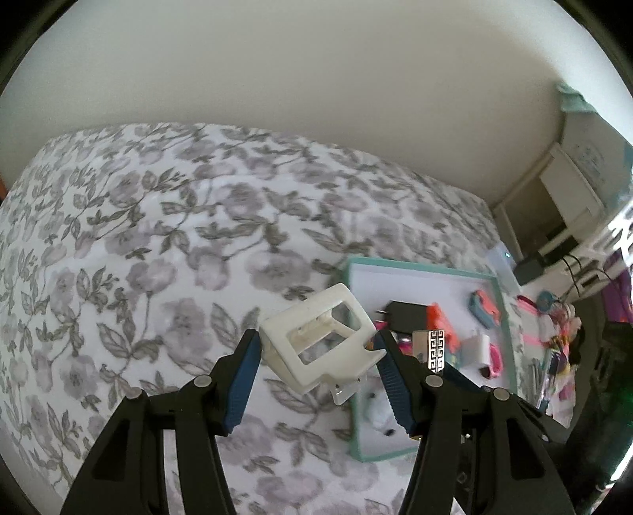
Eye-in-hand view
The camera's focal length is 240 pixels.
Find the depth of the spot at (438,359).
14.6 cm

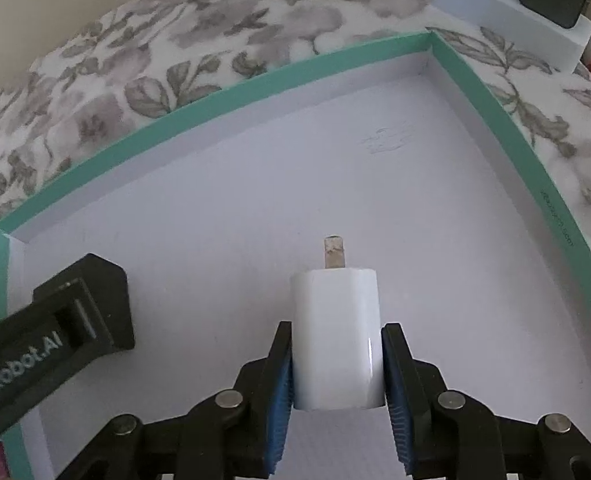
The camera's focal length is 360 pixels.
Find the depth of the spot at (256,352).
14.3 cm

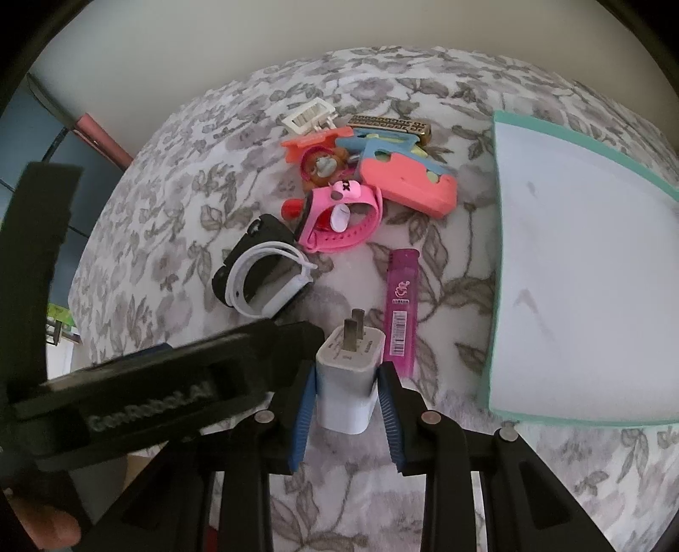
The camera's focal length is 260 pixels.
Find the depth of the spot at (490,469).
5.9 cm

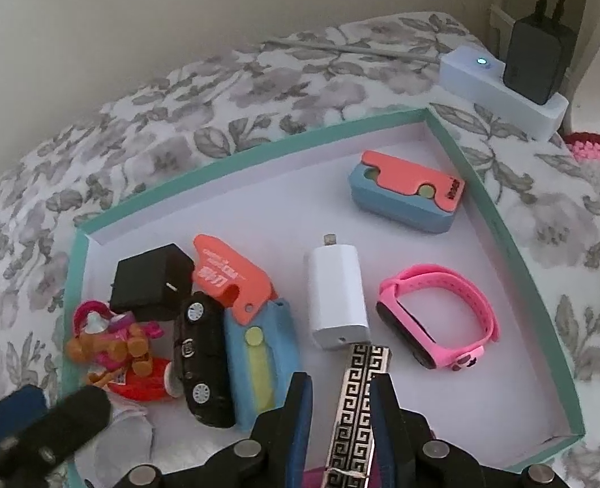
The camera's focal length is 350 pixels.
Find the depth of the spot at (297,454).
7.9 cm

